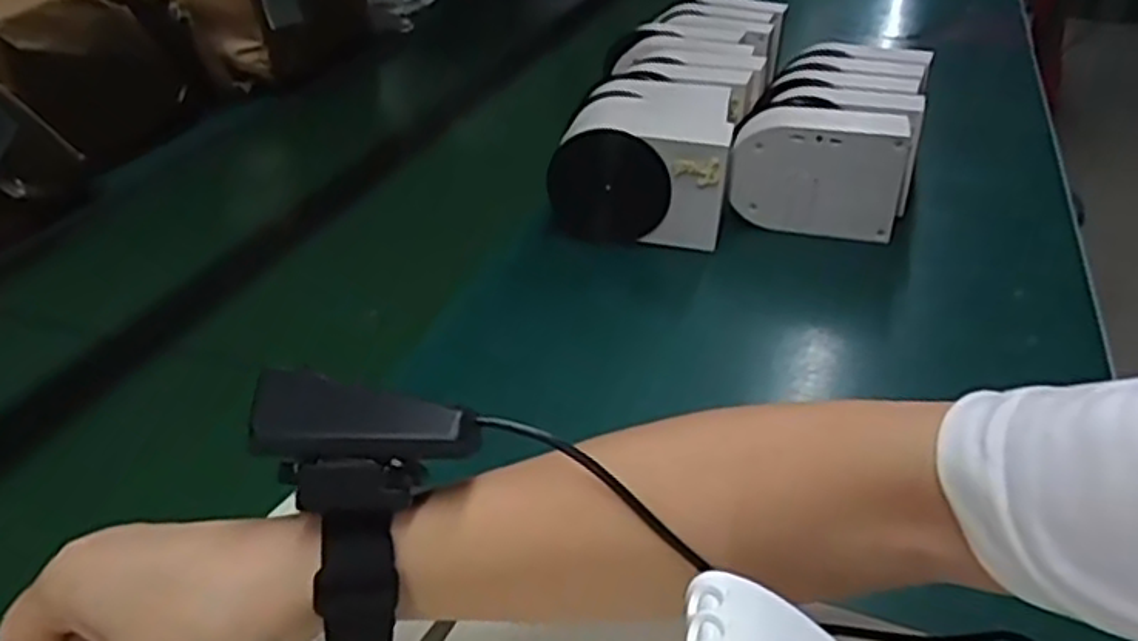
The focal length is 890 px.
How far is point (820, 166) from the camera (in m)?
0.699
